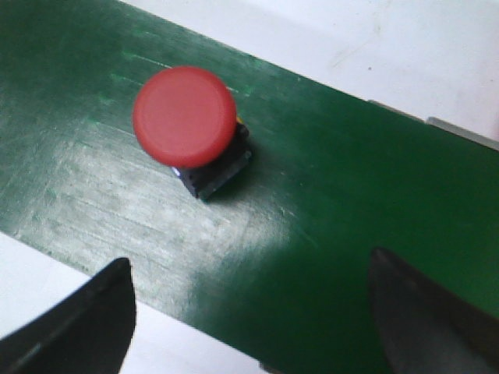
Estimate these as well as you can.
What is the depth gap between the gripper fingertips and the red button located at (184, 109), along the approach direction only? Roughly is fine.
0.04 m.
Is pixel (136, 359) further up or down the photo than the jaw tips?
Down.
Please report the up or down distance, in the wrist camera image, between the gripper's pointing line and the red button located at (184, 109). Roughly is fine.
0.05 m up.
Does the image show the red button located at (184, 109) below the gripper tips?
No.
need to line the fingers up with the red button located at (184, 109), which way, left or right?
Left.
